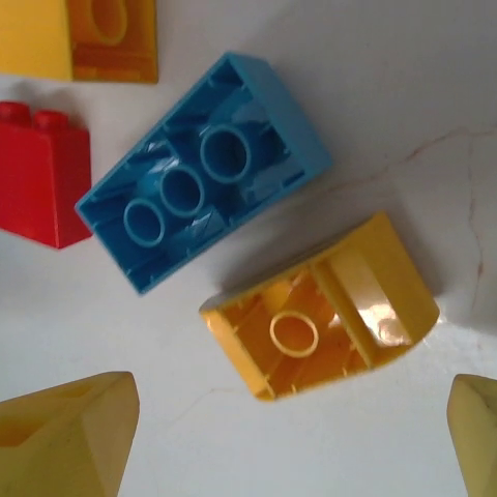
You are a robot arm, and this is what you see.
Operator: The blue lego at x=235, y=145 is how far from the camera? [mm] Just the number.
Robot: 100
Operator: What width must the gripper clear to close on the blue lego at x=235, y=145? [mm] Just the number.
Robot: 30
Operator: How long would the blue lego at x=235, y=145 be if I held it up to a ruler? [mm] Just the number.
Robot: 65
